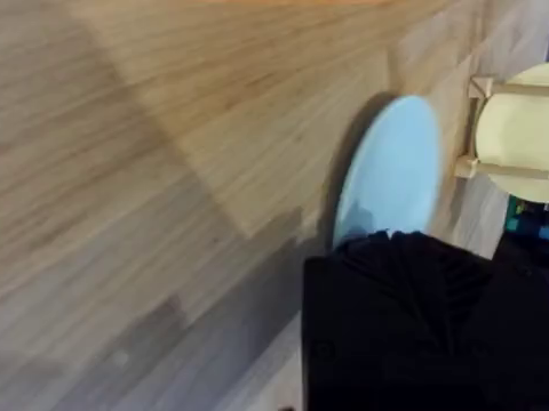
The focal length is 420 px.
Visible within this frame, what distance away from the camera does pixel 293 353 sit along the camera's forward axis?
0.186m

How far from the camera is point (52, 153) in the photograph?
0.085 m

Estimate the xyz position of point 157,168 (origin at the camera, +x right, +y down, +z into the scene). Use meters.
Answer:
(-0.029, -0.009, 0.105)

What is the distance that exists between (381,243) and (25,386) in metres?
0.133

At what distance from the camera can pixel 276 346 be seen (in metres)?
0.172

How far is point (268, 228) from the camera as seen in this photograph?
0.149m

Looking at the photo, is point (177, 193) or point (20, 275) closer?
point (20, 275)

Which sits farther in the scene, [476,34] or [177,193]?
[476,34]

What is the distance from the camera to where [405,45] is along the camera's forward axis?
0.701 feet

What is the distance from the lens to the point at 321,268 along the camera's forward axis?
164mm

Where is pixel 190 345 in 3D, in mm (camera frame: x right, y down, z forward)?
(-26, 43, 129)

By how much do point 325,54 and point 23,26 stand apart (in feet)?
0.342

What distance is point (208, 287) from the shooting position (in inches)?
5.12

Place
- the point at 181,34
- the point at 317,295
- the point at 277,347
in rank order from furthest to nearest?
the point at 277,347 → the point at 317,295 → the point at 181,34

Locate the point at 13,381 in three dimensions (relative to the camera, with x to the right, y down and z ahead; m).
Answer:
(-0.053, 0.036, 0.087)

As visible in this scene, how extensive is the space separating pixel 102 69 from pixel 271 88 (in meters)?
0.058

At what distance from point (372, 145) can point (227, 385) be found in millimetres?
118

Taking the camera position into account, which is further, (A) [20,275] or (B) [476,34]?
(B) [476,34]

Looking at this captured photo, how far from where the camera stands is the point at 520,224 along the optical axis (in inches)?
85.52

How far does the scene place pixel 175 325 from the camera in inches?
4.78

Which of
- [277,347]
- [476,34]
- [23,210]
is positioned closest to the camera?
[23,210]

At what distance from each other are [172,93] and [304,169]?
6.9 centimetres

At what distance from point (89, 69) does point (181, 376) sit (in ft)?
0.297
